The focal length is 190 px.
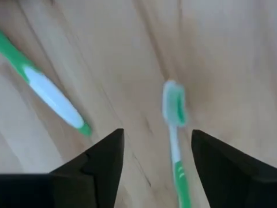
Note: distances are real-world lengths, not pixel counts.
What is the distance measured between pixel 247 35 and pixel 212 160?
0.09 m

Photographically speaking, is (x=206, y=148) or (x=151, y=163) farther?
(x=151, y=163)

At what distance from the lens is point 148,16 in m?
0.13

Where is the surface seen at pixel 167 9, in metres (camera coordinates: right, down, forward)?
(0.019, -0.063, 0.125)

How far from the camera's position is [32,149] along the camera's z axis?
174 millimetres

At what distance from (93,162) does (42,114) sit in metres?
0.12

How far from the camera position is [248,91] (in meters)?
0.13

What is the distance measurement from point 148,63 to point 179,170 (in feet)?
0.31

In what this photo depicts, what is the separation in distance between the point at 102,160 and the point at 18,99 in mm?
130

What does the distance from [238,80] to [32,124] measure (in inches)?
6.74

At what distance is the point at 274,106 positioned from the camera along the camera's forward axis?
135 mm

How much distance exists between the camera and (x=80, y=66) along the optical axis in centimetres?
14.4

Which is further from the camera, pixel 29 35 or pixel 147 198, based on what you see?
pixel 147 198

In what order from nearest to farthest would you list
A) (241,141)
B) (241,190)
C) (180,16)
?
(241,190) < (180,16) < (241,141)

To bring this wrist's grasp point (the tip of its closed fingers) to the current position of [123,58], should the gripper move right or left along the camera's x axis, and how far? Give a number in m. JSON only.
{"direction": "left", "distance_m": 0.022}

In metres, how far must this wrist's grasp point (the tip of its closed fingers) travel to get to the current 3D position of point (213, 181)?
0.04

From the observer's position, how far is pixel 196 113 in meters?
0.14

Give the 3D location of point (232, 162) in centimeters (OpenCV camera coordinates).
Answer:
(3.3, 2.1, 6.6)

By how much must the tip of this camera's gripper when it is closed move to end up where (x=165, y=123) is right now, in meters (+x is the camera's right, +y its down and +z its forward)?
(0.010, -0.003, 0.041)

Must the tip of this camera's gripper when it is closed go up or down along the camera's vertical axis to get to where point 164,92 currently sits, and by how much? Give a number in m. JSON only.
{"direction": "up", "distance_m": 0.027}

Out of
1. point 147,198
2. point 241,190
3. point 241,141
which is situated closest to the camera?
point 241,190

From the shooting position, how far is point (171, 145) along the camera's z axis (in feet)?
0.51

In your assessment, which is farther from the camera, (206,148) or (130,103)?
(130,103)

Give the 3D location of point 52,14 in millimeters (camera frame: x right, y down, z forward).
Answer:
(-62, -65, 135)

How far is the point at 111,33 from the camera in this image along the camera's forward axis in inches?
5.29

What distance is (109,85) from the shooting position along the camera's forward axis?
14.6cm

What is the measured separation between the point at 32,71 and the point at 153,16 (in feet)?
0.32
